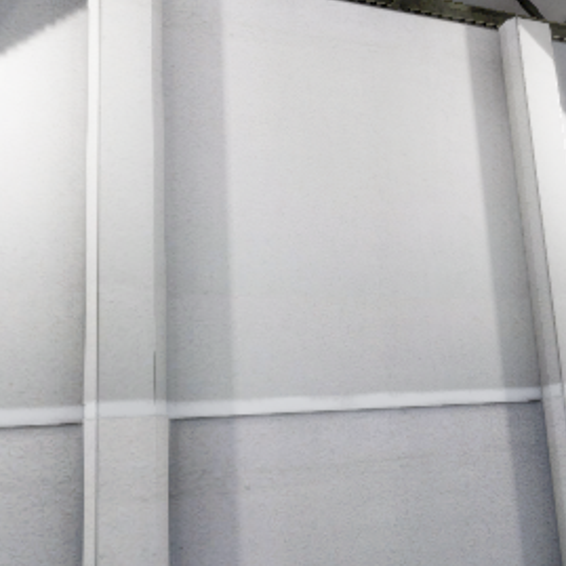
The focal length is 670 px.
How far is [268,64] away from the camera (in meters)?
6.43

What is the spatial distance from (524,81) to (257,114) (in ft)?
9.18

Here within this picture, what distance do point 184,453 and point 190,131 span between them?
8.90ft

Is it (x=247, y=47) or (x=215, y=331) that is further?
(x=247, y=47)

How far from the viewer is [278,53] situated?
6.49 meters

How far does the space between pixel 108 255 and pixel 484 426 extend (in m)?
3.51

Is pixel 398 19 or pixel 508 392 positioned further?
pixel 398 19

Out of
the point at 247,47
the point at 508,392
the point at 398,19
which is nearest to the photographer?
the point at 508,392

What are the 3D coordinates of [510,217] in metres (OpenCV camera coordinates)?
(2.32, -0.66, 6.56)

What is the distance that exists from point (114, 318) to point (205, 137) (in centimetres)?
181

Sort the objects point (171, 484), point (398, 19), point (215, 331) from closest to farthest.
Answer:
1. point (171, 484)
2. point (215, 331)
3. point (398, 19)

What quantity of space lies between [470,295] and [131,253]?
119 inches

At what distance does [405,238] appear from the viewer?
6.25 m

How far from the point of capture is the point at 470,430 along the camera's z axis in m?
5.86

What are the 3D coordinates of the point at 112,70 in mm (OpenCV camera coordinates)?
(-1287, -1675, 5839)

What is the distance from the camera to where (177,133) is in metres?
6.06

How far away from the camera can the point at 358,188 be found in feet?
20.6

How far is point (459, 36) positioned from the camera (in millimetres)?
7017

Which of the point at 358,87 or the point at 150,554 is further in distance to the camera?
the point at 358,87

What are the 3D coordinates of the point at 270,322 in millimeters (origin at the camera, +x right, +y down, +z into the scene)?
(-60, 351, 5769)

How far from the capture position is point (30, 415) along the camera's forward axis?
5223mm

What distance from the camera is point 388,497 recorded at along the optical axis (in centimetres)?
555

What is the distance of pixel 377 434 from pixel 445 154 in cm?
285
